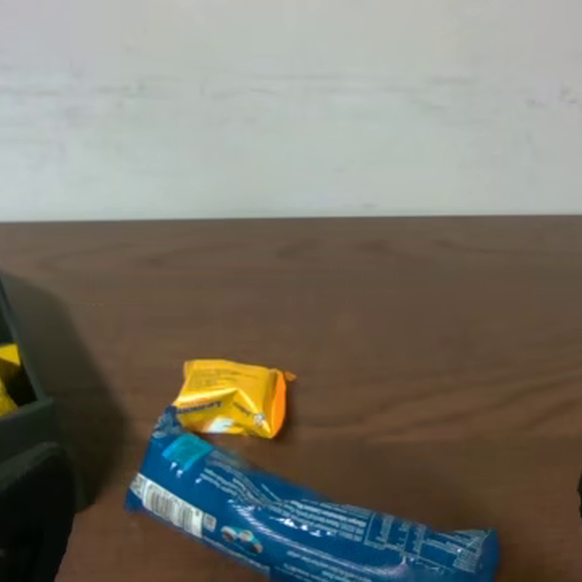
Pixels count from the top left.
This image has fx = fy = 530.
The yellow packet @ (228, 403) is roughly 0.04 m across.
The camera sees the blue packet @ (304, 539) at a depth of 0.22 m.
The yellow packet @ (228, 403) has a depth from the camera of 0.31 m.
